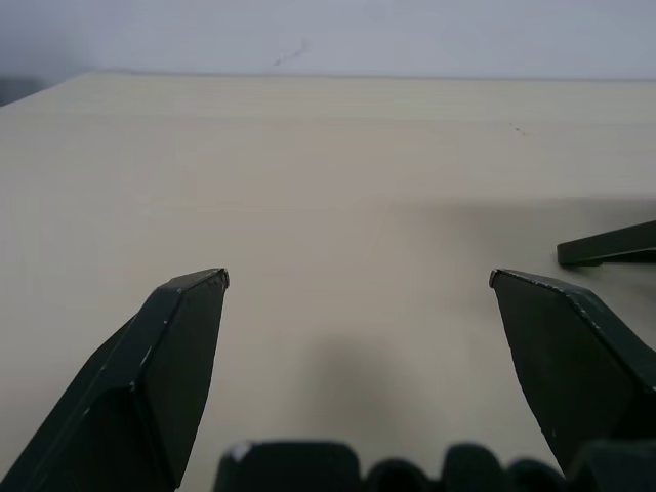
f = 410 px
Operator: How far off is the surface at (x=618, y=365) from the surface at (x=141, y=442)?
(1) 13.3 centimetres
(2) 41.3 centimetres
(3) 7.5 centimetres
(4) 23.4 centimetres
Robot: 3
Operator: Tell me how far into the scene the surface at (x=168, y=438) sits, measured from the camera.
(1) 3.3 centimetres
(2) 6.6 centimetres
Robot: 2
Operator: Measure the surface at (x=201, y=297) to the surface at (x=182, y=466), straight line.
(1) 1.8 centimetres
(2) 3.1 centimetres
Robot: 2
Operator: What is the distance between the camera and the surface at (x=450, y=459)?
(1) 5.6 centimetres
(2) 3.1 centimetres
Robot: 1
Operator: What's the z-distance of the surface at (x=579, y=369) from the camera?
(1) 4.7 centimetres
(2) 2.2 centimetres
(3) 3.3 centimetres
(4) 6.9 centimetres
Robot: 4
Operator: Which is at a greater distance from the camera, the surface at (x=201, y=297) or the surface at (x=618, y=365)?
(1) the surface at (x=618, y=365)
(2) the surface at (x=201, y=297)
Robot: 2
